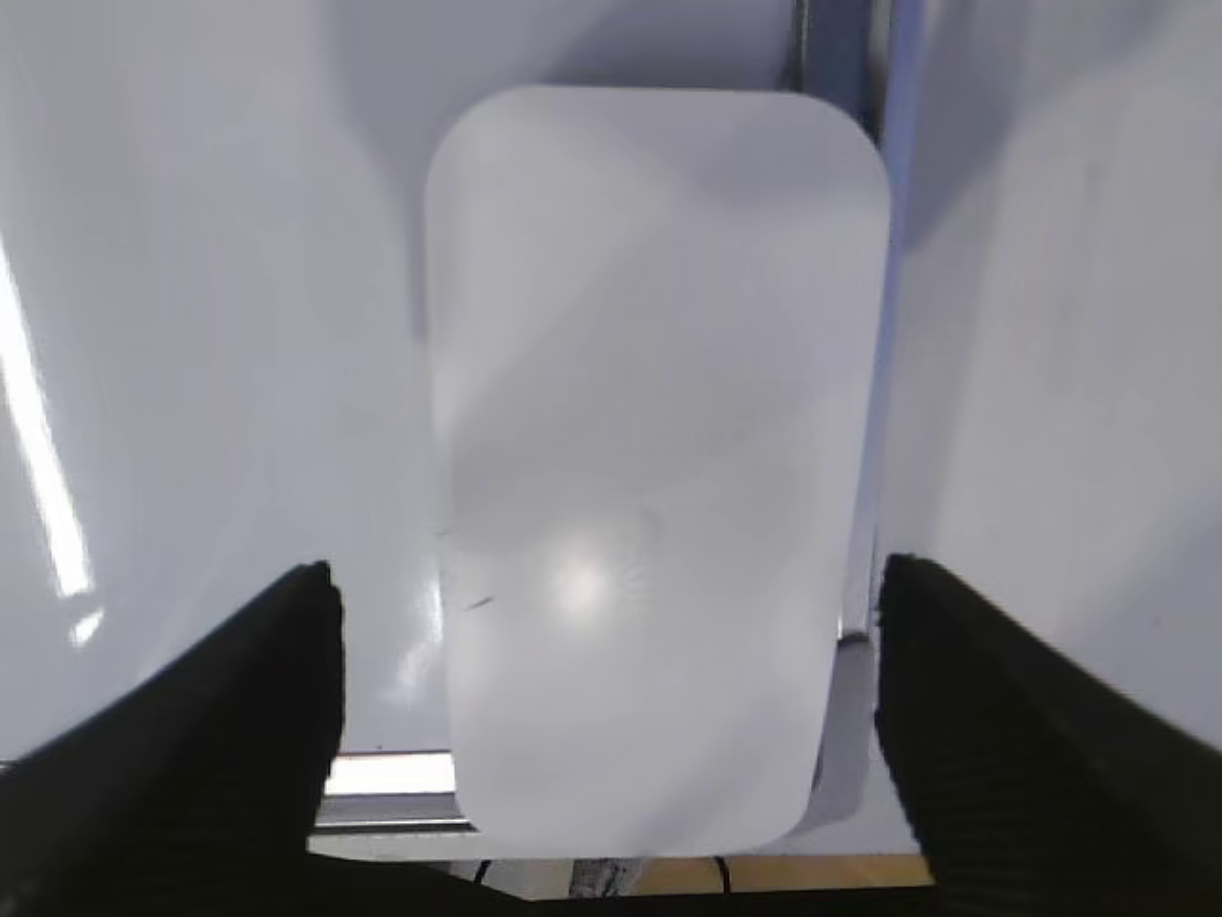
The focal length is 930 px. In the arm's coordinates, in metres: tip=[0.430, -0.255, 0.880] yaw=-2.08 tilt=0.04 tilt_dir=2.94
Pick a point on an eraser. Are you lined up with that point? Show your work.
Eraser: at (650, 459)
Going straight down, the gripper lands at: (602, 541)
Gap right in the image ≈ 0.007 m
Gap up in the image ≈ 0.013 m
Image right, in the arm's axes = (cos(yaw), sin(yaw)) = (cos(-2.08), sin(-2.08)) = (-0.487, -0.873)
Image up, in the arm's axes = (-sin(yaw), cos(yaw)) = (0.873, -0.487)
Move = gap right * image right + gap up * image up = 0.007 * (-0.487, -0.873) + 0.013 * (0.873, -0.487) = (0.008, -0.012) m
Goal = tip + move = (0.430, -0.255) + (0.008, -0.012) = (0.438, -0.267) m
Distance to move = sqrt(0.008^2 + (-0.012)^2) = 0.014 m
Lined up (within 0.02 m)? 0.014 < 0.02, so yes
